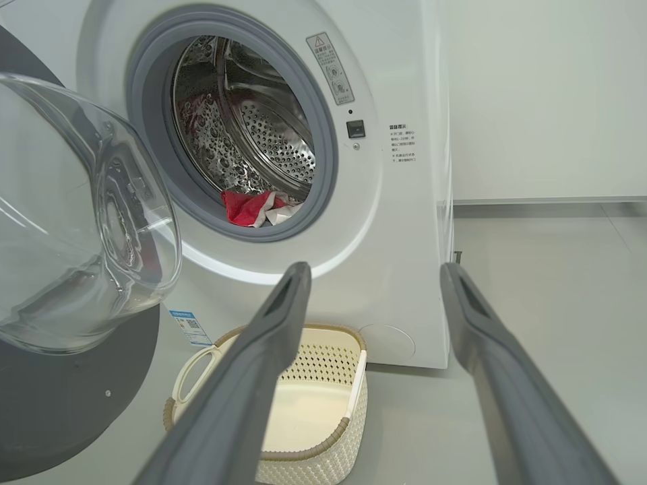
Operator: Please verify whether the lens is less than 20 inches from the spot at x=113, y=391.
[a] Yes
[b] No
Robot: [a]
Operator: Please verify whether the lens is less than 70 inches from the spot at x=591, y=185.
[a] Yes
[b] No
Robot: [a]
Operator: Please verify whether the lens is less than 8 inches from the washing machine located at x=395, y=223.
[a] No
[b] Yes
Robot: [a]
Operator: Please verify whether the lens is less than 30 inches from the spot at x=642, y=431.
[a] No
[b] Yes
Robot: [b]
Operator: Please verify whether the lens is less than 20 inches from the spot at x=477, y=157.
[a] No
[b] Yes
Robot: [a]
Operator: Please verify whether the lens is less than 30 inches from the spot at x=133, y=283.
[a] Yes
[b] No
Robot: [a]
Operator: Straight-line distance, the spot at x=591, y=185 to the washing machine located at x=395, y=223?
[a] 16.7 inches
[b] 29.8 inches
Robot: [b]
